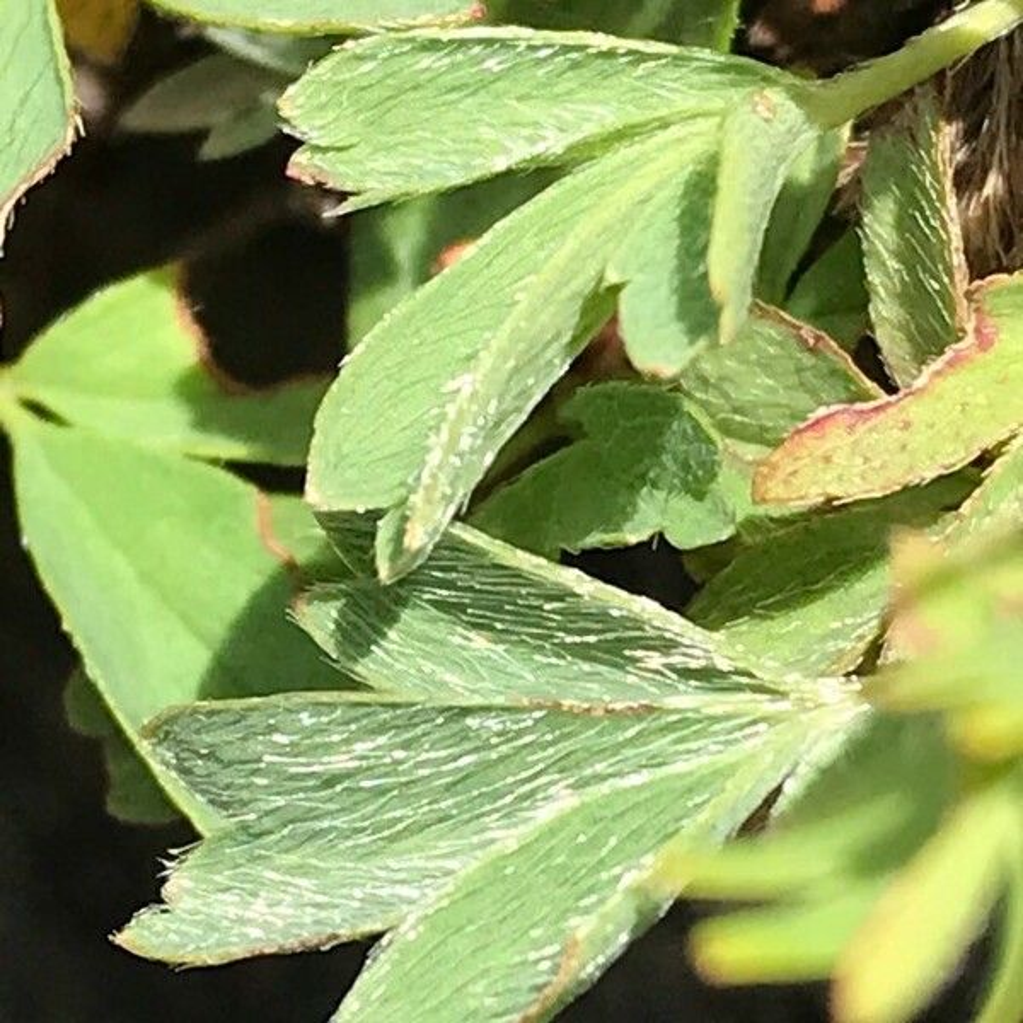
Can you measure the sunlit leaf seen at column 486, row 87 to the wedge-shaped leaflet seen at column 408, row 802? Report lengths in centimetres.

1.4 centimetres.

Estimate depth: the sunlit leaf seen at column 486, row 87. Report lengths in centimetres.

6.0 centimetres.

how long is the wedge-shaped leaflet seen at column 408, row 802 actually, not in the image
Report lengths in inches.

0.6 inches.

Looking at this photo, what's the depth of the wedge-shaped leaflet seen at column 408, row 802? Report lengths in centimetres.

6.1 centimetres.

